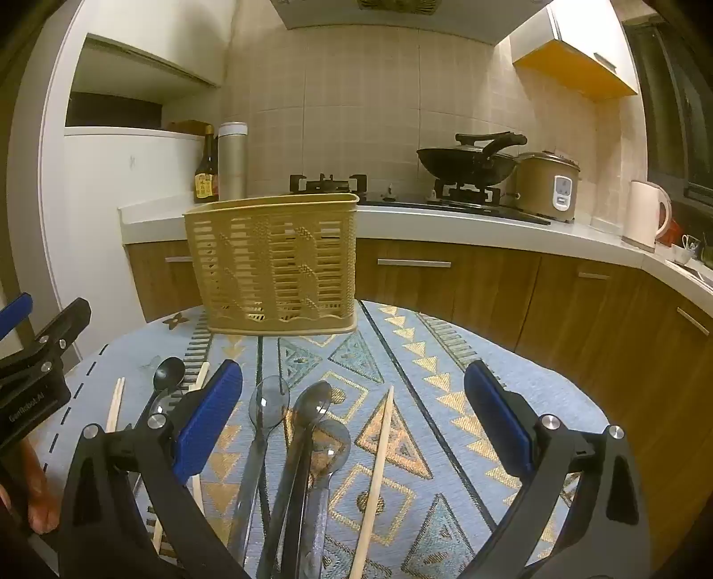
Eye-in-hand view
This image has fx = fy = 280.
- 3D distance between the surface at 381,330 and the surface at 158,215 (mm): 647
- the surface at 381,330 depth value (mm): 317
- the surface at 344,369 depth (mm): 257
